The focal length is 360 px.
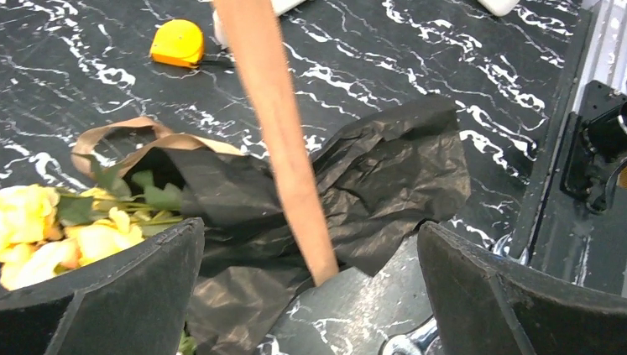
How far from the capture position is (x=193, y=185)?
30.9 cm

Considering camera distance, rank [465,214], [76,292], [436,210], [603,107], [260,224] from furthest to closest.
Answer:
[603,107] > [465,214] > [436,210] > [260,224] > [76,292]

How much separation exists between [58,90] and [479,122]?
533 millimetres

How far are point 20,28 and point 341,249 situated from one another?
0.470 meters

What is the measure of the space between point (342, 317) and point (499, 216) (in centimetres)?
23.8

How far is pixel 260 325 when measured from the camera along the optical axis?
0.993ft

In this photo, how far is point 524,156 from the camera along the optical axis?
0.488m

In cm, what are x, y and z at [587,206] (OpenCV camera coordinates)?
(36.0, 3.7, 46.8)

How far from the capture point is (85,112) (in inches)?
16.54

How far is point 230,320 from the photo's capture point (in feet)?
0.989

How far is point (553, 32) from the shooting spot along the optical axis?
1.886 feet

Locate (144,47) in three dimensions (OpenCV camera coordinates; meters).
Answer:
(-0.213, -0.165, 0.460)

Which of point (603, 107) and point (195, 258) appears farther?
point (603, 107)

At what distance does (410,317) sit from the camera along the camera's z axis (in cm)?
39.6

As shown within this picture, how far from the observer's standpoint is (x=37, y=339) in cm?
6.0

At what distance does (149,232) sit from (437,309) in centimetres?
29.2

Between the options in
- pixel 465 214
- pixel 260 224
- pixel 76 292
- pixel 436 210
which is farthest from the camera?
pixel 465 214

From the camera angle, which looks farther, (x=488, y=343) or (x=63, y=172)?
(x=63, y=172)

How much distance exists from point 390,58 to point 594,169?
0.315 meters

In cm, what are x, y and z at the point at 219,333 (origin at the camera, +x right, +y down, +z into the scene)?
(-7.7, 12.9, 29.5)

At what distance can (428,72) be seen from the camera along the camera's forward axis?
20.13 inches

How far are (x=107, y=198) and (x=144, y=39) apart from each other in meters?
0.227

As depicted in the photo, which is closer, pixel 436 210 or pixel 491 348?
pixel 491 348
